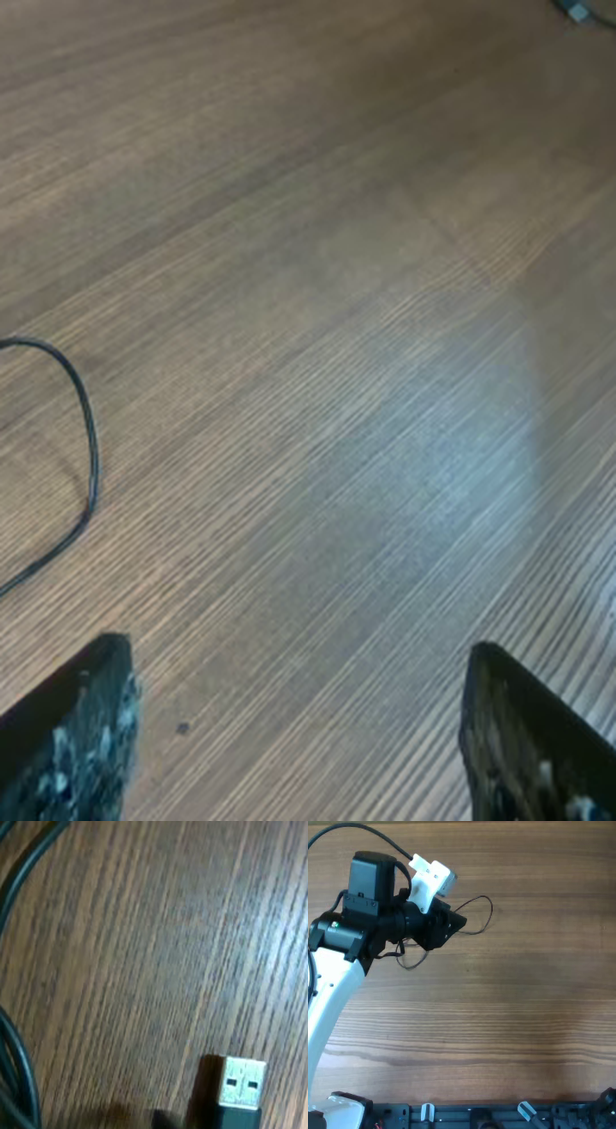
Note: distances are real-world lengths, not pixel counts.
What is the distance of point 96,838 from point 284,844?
0.053 meters

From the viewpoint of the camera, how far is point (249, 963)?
0.371ft

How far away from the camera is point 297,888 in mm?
117

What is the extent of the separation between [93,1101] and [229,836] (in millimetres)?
81

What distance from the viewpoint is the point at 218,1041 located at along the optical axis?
4.35 inches

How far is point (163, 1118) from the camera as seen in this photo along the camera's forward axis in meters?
0.090

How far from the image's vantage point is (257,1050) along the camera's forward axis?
0.114 metres

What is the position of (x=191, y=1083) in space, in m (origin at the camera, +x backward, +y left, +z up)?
(-0.108, -0.010, -0.030)

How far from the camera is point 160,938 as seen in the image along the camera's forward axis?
0.106 m

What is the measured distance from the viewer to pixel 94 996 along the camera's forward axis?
10.0 centimetres

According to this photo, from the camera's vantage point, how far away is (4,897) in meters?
0.091

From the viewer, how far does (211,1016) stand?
0.360 feet

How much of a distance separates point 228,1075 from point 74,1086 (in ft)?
0.135

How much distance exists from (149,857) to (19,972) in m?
0.046

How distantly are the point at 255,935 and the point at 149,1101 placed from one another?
54 millimetres

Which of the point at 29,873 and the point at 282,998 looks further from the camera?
the point at 282,998

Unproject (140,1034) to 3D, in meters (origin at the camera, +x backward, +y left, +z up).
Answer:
(-0.104, 0.004, -0.016)

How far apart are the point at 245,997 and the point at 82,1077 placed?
0.050m

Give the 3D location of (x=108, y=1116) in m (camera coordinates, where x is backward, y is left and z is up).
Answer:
(-0.102, 0.012, -0.038)
